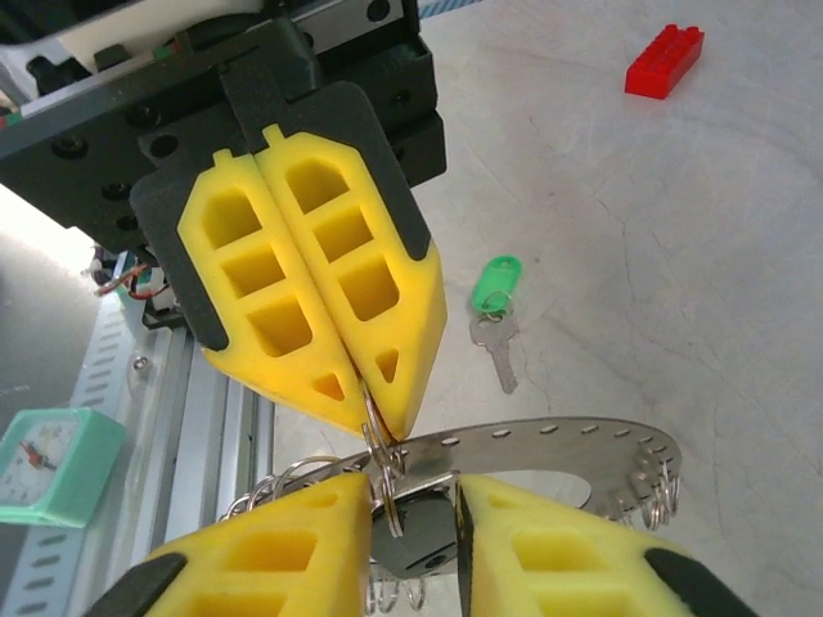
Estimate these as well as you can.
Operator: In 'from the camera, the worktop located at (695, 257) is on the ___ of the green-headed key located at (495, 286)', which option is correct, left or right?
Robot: Right
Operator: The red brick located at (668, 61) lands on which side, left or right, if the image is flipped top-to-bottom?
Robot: Right
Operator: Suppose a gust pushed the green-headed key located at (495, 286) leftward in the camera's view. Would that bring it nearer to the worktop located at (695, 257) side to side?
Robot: No
